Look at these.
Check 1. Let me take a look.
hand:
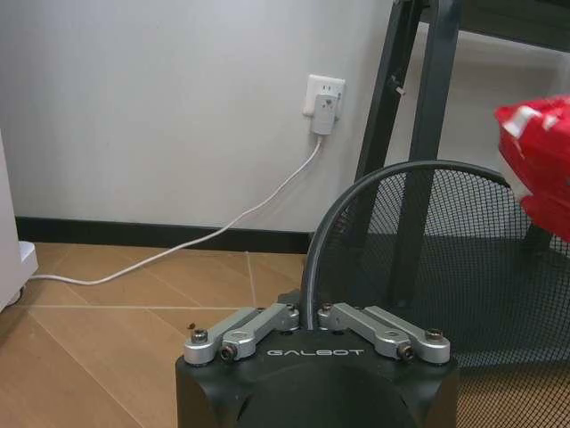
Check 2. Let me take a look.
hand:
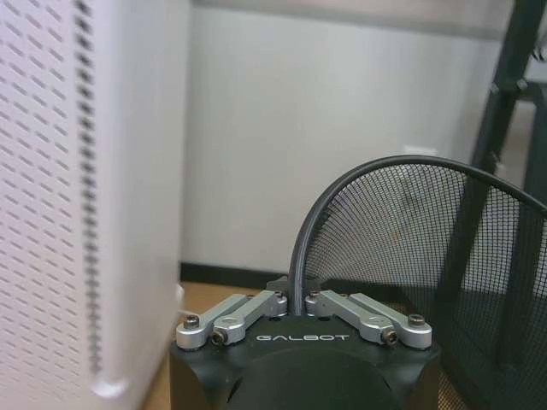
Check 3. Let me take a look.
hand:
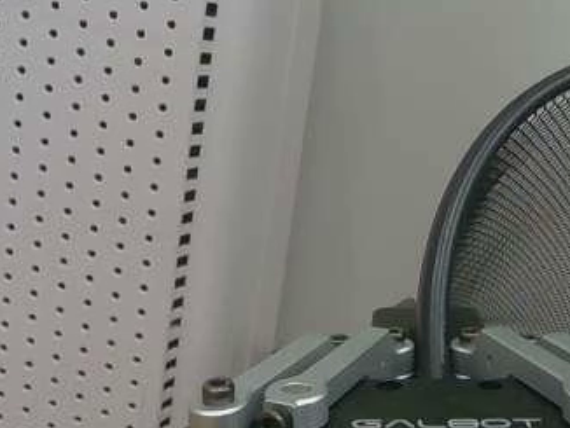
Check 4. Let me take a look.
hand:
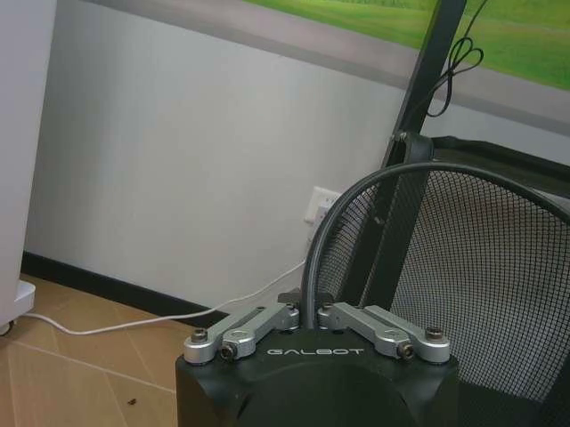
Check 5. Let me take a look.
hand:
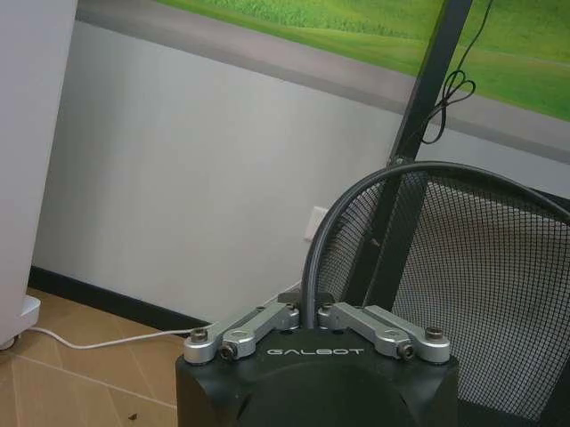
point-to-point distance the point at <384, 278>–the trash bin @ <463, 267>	384 mm.
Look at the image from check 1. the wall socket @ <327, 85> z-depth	754 mm.
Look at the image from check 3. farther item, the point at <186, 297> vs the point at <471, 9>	The point at <471, 9>.
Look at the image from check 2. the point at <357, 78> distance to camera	782 mm.
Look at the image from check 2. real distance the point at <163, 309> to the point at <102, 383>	179 mm.
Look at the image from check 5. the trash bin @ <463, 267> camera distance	831 mm.
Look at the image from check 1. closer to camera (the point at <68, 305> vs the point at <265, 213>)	The point at <68, 305>.
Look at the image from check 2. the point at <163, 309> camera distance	568 mm.
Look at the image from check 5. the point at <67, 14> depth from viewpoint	554 mm.
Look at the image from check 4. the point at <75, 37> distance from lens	789 mm.
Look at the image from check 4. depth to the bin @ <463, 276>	824 mm.
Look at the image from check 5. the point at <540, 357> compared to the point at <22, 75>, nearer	The point at <22, 75>.
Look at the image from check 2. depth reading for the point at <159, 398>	550 mm.
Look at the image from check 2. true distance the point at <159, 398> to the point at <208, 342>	495 mm.
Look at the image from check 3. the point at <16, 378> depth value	473 mm.
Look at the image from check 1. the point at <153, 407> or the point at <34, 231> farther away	The point at <34, 231>.
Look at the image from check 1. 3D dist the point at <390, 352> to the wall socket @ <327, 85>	701 mm.
